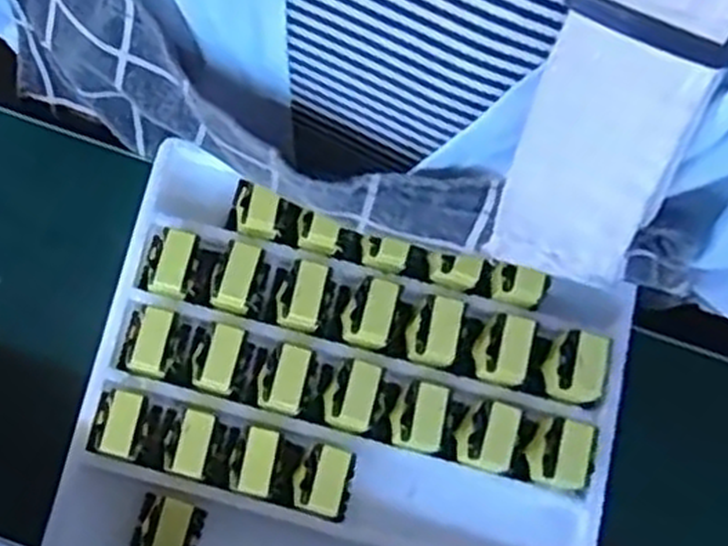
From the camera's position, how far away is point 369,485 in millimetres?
318

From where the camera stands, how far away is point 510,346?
324mm

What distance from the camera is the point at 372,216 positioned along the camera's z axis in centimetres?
27.2

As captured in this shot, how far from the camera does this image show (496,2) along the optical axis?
21.9cm

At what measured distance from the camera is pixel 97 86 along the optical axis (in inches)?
11.95

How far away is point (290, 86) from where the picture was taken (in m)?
0.26

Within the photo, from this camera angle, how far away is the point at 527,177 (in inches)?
9.18

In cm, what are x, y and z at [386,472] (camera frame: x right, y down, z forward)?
(0.6, 7.2, 32.0)

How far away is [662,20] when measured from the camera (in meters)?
0.19

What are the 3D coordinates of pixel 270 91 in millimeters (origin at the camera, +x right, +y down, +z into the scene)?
(-30, -55, 264)

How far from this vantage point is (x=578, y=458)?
0.32 m

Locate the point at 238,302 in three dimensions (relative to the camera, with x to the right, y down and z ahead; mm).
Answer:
(-45, 10, 304)
